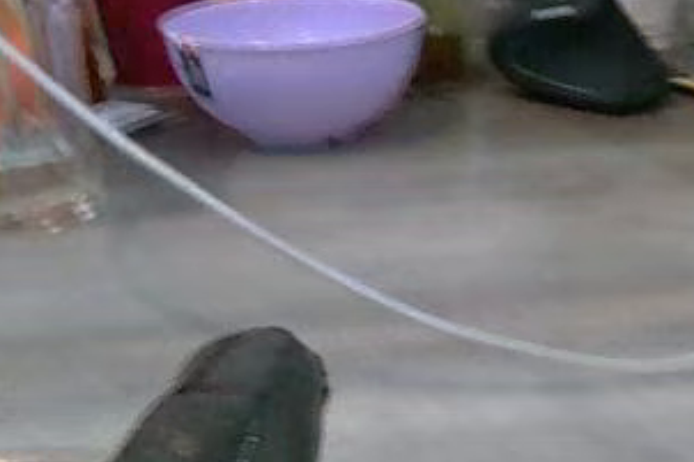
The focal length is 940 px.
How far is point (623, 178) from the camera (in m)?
0.43
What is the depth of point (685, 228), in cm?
37.6
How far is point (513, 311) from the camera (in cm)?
31.4
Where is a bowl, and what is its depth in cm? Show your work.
Pixel: (302, 70)
Edges: (175, 68), (412, 68)
Span in pixels = 412 − 175 = 237 px
Actual span ≈ 11.5 cm
Distance = focal length × actual span ÷ span in pixels = 940 × 11.5 ÷ 237 = 45.6 cm
